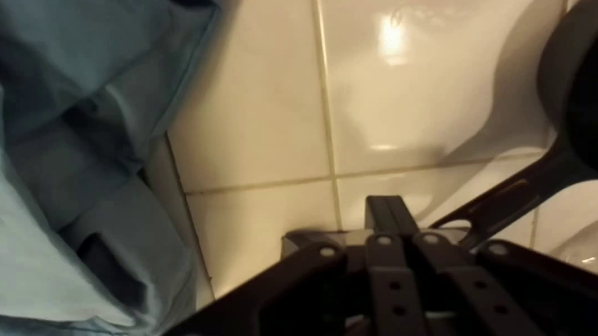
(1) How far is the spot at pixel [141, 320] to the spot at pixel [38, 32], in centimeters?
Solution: roughly 12.9 cm
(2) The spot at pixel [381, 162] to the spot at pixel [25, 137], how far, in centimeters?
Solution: roughly 15.9 cm
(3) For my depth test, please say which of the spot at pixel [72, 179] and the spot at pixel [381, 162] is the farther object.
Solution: the spot at pixel [381, 162]
